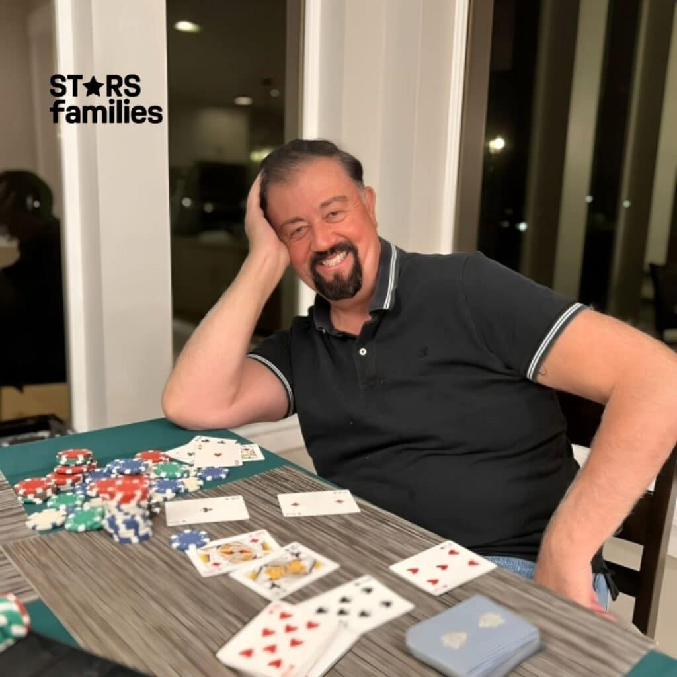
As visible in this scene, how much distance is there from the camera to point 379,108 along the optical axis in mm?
2734

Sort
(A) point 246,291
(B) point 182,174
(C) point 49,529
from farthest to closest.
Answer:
(B) point 182,174 > (A) point 246,291 > (C) point 49,529

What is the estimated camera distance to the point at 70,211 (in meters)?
2.14

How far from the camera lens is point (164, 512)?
3.62 feet

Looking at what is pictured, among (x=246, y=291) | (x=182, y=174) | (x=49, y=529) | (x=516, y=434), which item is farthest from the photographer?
(x=182, y=174)

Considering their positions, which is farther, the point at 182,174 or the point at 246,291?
the point at 182,174

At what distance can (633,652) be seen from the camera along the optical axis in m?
0.77

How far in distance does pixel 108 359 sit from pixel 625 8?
83.7 inches

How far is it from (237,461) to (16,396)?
1.21 meters

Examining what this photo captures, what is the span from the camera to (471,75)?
276 centimetres

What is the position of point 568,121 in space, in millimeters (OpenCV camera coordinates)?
(886, -835, 2695)

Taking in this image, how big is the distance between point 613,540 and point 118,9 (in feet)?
7.64

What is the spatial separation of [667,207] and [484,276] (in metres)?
1.39

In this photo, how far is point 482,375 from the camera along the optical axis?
1321mm

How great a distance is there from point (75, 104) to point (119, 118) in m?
0.15

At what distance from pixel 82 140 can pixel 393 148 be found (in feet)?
3.92

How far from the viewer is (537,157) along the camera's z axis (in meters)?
2.79

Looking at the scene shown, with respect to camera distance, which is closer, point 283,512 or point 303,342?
point 283,512

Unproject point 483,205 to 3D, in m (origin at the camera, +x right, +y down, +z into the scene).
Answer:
(0.60, -0.55, 2.90)

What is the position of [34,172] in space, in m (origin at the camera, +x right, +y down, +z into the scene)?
(-0.91, -0.50, 2.09)

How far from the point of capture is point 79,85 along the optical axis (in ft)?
6.66

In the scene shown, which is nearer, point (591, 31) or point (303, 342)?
point (303, 342)

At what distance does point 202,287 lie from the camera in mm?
2523
